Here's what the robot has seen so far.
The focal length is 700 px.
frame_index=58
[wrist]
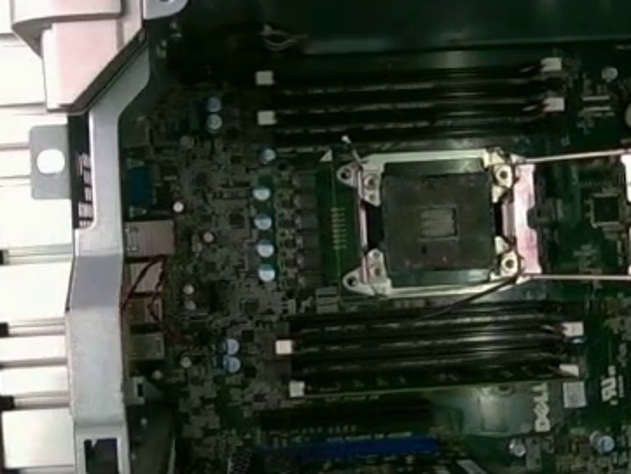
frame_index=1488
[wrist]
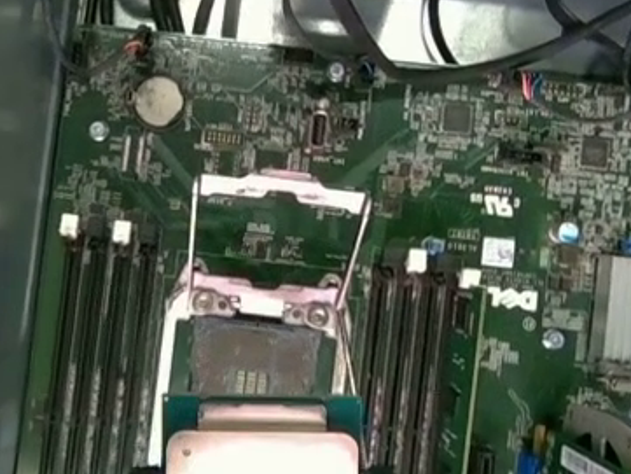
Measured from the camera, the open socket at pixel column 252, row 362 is 28 cm away.
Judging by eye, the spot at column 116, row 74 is 28 cm from the camera.
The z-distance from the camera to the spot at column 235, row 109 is 28 cm.
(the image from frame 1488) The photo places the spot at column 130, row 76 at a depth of 28 cm.
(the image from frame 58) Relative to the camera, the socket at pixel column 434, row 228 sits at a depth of 37 cm.
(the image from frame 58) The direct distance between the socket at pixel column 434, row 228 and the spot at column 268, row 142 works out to 10 cm.
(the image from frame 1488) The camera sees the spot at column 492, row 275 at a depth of 30 cm.
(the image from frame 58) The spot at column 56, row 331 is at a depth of 36 cm.
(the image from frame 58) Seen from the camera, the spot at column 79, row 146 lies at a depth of 22 cm.
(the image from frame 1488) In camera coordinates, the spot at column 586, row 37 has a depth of 30 cm.
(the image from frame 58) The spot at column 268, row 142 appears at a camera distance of 36 cm.
